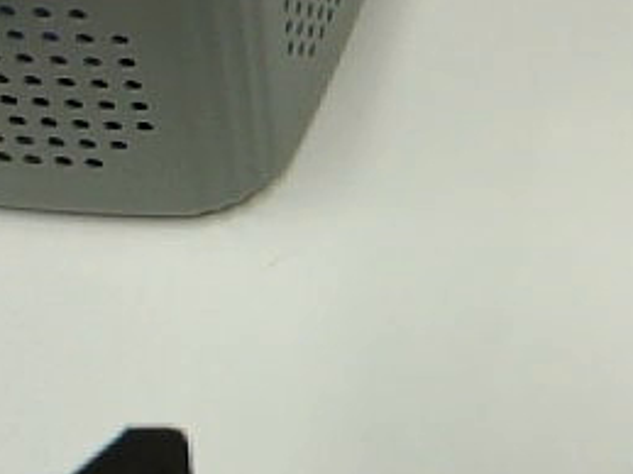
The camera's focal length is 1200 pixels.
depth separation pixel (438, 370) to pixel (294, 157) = 0.062 m
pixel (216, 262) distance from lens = 0.446 m
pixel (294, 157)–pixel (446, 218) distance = 0.066 m
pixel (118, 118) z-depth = 0.410 m
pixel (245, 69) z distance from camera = 0.401 m
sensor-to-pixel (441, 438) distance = 0.395 m
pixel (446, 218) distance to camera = 0.450 m
